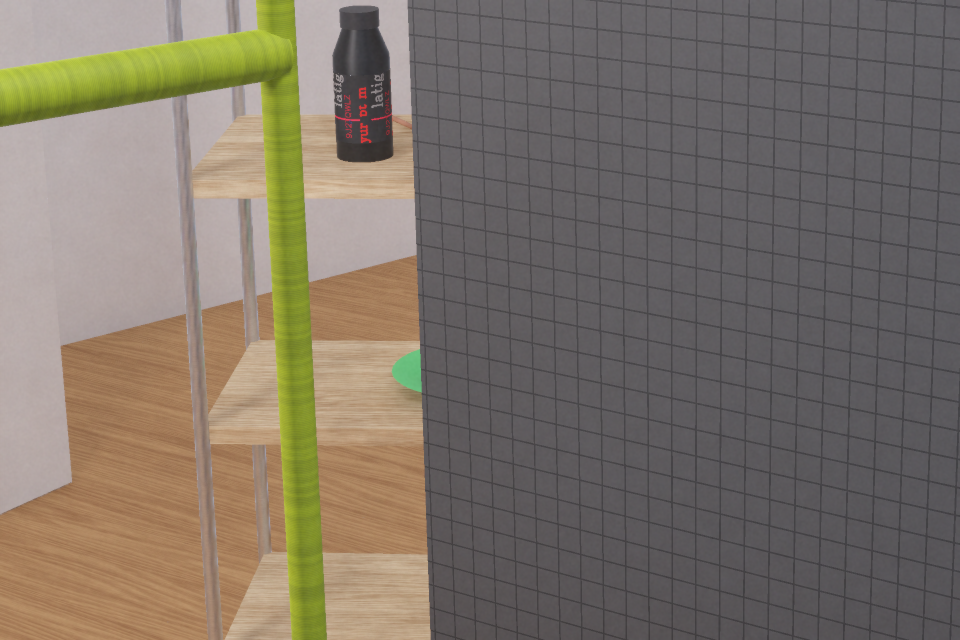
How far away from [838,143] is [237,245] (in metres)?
3.344

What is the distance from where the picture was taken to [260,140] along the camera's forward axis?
1910 millimetres

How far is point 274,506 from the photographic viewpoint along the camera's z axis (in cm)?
327.5

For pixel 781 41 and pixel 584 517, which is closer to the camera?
pixel 781 41

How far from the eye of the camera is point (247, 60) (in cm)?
60.1

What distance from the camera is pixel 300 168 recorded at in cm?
62.2

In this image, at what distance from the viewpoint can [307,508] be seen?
649 mm

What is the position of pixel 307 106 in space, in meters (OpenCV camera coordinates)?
(-0.297, -0.368, 4.150)

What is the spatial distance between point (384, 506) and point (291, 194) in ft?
8.725

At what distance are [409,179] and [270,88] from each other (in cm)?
117.3

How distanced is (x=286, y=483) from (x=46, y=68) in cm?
14.1

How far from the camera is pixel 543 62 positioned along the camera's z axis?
0.888m

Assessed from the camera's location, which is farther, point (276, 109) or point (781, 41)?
point (781, 41)

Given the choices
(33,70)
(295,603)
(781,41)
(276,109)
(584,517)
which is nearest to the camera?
(33,70)

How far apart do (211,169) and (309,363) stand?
120.7cm

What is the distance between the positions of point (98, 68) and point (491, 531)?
0.428 metres

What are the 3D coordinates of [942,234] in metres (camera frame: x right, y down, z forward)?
(0.155, -0.029, 0.810)

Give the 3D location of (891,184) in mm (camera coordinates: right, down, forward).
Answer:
(139, -46, 816)

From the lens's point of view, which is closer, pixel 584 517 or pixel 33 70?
pixel 33 70

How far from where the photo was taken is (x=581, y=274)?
35.59 inches

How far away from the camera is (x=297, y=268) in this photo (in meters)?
0.628

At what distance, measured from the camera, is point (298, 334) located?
24.95 inches

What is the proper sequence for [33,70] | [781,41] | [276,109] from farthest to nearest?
[781,41]
[276,109]
[33,70]
